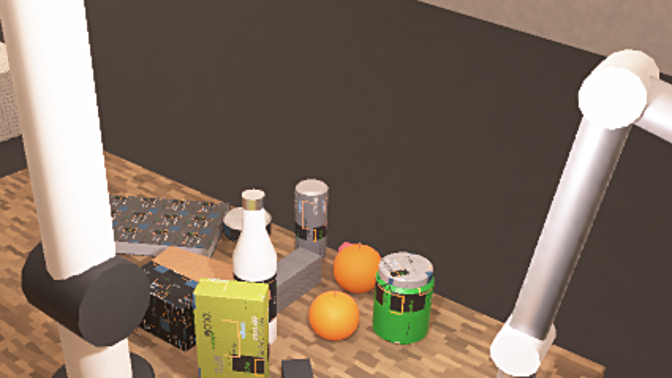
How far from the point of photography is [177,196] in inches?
58.14

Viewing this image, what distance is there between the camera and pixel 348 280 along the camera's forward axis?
116.7 cm

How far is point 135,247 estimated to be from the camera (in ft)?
4.178

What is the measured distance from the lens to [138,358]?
98.3 cm

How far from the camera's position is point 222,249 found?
130.7 centimetres

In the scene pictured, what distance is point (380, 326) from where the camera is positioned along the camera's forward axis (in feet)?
3.568

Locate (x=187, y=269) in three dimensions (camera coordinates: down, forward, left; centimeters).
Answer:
(12.5, 115.3, 22.9)

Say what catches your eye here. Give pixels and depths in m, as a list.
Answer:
- block (296,275): 1.158 m
- book (165,225): 1.323 m
- can (312,217): 1.232 m
- jar (402,298): 1.049 m

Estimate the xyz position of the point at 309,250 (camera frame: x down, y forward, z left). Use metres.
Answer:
(0.103, 1.260, 0.046)

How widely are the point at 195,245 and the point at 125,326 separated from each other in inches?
15.85

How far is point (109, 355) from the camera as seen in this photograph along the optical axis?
88.3 cm

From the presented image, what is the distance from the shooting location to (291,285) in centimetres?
115.4
